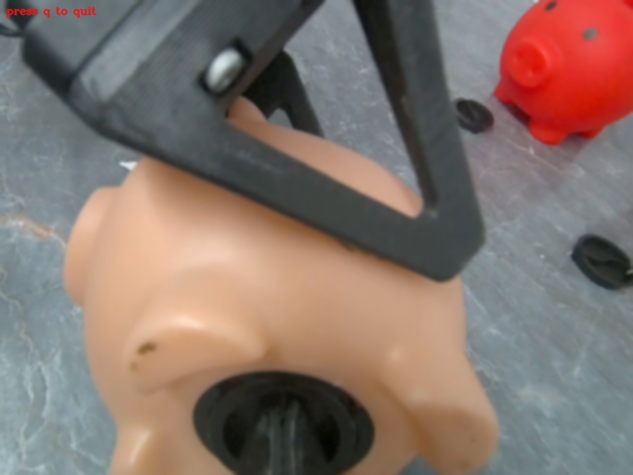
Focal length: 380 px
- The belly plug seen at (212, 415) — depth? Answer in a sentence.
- The belly plug seen at (212, 415) appears at a camera distance of 8.6 centimetres.
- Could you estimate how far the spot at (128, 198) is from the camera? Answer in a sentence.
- Seen from the camera, the spot at (128, 198) lies at a depth of 8.3 centimetres.
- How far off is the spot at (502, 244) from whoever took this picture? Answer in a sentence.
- The camera is separated from the spot at (502, 244) by 25.0 centimetres.
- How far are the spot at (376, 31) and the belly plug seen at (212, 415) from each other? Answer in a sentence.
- The vector from the spot at (376, 31) to the belly plug seen at (212, 415) has a length of 8.3 centimetres.
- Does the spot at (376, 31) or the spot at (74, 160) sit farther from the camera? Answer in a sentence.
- Comparing the spot at (376, 31) with the spot at (74, 160), the object at greater depth is the spot at (74, 160).
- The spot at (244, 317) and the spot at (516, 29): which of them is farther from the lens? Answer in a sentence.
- Out of the spot at (244, 317) and the spot at (516, 29), the one further from the camera is the spot at (516, 29).
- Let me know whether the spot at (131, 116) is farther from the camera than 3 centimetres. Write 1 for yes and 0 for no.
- 1
